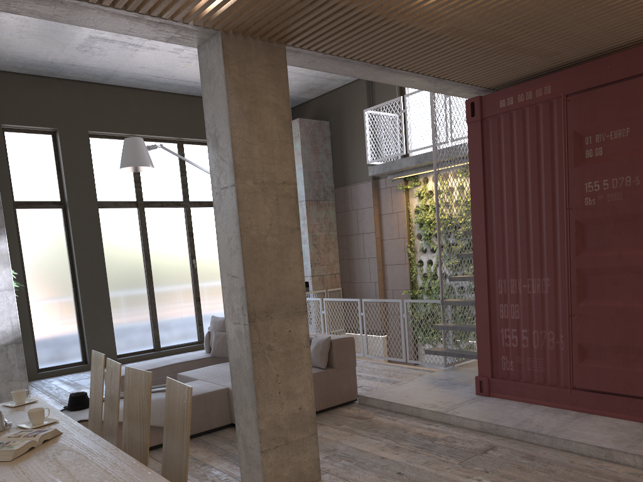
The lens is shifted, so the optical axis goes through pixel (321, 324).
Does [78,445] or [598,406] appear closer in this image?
[78,445]

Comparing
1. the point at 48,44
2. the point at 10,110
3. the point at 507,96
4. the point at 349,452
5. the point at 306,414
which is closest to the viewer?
the point at 306,414

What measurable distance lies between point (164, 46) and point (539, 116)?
239 inches

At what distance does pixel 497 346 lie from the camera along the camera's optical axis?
5.79 metres

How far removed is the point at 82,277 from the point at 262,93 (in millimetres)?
7225

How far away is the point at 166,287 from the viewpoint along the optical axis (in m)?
11.1

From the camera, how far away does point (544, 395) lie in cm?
542

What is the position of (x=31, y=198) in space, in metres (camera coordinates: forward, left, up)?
(9.48, 5.00, 2.16)

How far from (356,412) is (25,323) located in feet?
20.9

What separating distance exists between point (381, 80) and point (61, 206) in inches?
276

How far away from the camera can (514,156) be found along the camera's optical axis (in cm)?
534

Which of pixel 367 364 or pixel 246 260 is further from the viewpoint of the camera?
pixel 367 364

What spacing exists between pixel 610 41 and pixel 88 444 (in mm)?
4791

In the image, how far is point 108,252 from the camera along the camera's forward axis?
34.0 feet

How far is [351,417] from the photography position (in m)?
5.92

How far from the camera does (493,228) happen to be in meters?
5.62

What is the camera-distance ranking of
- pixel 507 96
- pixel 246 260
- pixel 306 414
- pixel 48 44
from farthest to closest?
pixel 48 44
pixel 507 96
pixel 306 414
pixel 246 260

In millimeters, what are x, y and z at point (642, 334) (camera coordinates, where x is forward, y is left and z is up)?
(4622, -2696, -92)

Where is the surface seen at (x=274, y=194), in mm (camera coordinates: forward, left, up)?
(3934, 339, 923)

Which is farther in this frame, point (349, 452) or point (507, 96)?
point (507, 96)

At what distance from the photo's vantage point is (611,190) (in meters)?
4.65

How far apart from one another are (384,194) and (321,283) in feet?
7.46

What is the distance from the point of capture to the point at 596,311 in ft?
16.0
